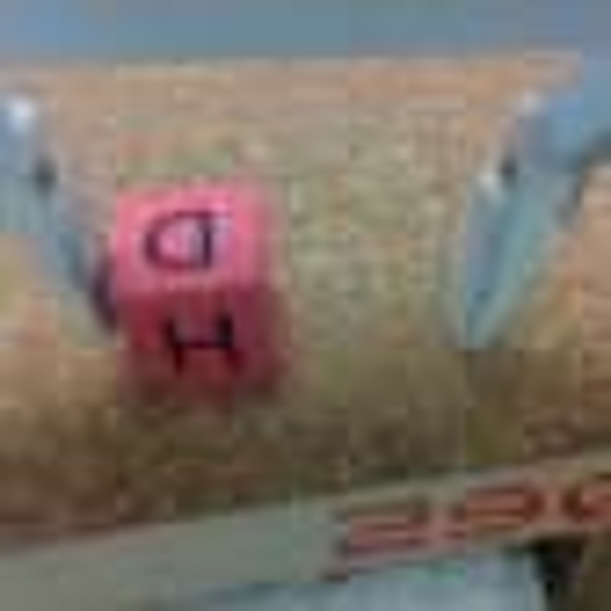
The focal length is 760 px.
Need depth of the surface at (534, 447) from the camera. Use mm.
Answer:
175 millimeters.
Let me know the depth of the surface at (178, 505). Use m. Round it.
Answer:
0.17 meters.
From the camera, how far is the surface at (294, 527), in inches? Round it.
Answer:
7 inches.
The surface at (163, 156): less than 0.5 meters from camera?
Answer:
Yes.
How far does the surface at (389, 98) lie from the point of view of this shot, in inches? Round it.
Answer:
11 inches.
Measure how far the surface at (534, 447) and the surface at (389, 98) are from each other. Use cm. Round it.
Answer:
15 centimeters.
